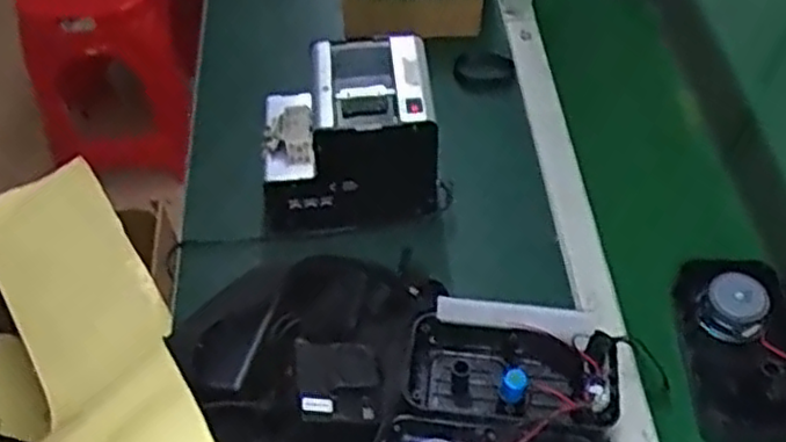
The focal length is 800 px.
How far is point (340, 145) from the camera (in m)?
0.760
